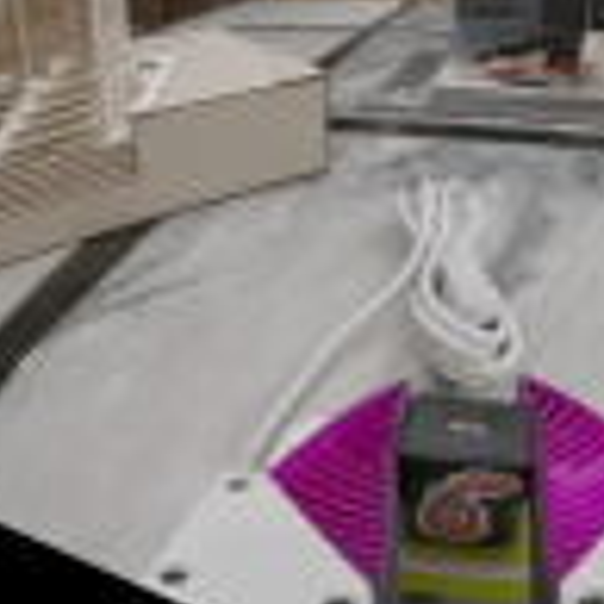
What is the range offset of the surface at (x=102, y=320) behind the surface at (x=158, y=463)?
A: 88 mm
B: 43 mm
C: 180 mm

A

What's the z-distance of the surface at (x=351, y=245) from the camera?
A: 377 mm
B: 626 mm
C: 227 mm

A

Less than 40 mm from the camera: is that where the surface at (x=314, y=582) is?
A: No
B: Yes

A

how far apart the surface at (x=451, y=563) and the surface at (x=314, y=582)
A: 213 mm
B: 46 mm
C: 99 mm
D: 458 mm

C

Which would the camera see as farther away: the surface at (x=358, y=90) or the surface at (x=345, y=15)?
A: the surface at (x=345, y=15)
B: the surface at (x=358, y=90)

A

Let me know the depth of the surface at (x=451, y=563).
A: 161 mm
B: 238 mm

A

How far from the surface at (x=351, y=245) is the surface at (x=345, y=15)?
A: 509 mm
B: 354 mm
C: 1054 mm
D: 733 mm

C

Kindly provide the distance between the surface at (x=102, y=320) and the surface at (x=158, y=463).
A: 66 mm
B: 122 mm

B

